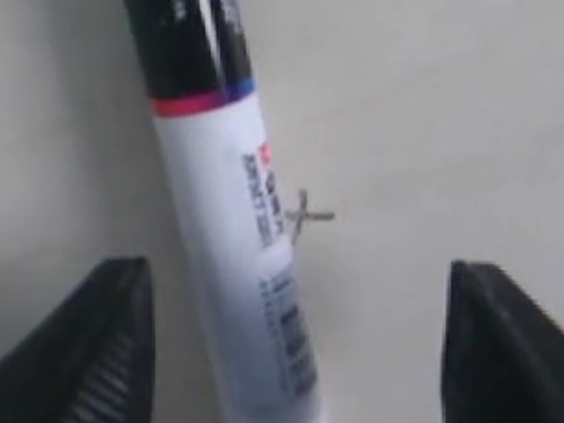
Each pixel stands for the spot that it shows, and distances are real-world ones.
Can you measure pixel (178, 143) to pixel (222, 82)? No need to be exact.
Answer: 1 cm
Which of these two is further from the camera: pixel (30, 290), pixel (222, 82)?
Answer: pixel (30, 290)
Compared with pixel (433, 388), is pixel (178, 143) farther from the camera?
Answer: no
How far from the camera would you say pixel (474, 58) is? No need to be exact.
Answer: 13 cm
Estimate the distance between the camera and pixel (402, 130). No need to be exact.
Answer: 13 cm
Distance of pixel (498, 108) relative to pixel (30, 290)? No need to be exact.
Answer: 8 cm
